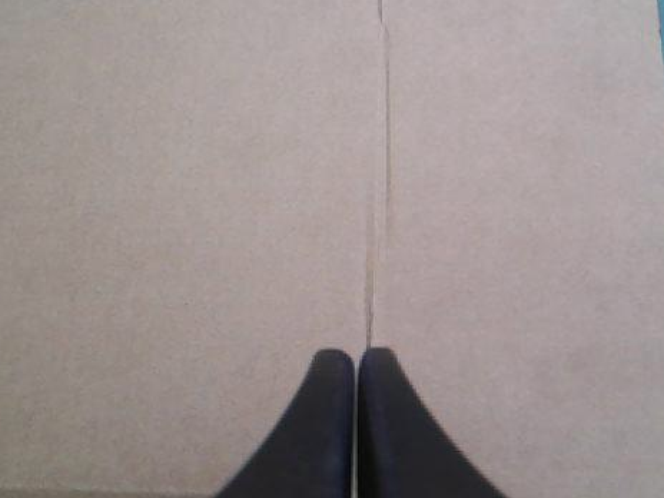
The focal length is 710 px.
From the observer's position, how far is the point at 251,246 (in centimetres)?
24.5

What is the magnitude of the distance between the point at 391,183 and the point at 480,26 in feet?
0.230

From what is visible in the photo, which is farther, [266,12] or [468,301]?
[266,12]

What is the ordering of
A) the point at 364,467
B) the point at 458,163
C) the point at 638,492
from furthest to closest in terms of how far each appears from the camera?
the point at 458,163 → the point at 638,492 → the point at 364,467

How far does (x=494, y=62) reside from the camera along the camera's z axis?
0.835 feet

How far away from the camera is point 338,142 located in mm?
253

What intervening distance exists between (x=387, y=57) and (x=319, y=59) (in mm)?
25

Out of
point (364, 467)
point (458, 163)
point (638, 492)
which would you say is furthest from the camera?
point (458, 163)

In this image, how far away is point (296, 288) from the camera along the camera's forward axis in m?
0.239

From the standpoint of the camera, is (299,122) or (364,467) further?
(299,122)

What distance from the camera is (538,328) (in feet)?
0.747

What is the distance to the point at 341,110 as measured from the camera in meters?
0.256

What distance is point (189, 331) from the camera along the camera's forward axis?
23.9 cm

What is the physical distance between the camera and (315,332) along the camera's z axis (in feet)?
0.769

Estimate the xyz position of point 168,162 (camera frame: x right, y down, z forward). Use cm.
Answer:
(-6.0, -3.2, 25.7)

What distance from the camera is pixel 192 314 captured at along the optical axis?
0.788 ft

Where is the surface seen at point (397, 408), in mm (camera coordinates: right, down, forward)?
(9, 22, 97)

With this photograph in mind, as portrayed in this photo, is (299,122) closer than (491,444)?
No

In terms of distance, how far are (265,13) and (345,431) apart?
0.212 meters

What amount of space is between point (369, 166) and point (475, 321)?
65 millimetres

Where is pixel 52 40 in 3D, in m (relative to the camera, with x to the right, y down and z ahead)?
(-0.110, -0.082, 0.277)

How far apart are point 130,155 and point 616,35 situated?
18.1 centimetres

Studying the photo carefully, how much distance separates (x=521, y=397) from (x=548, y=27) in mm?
133
